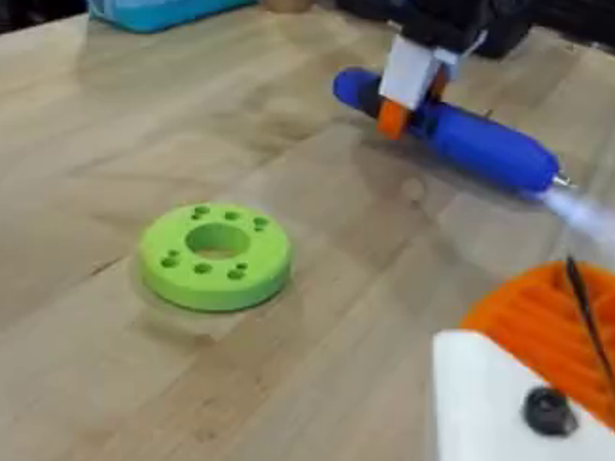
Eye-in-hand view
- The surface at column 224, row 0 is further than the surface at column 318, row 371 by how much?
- 44 centimeters
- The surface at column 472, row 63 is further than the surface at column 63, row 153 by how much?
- 26 centimeters
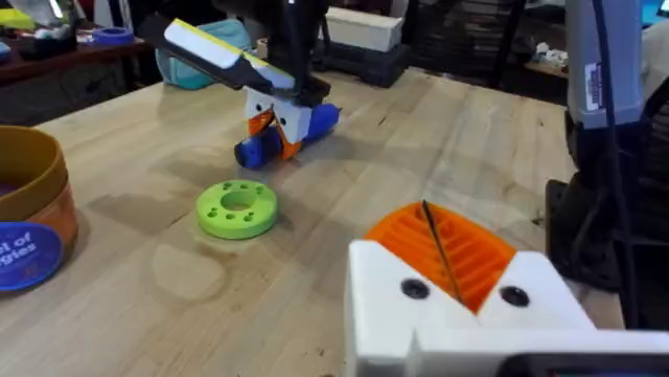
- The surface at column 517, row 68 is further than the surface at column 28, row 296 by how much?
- 138 centimeters
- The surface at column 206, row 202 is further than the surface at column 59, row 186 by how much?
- 9 centimeters
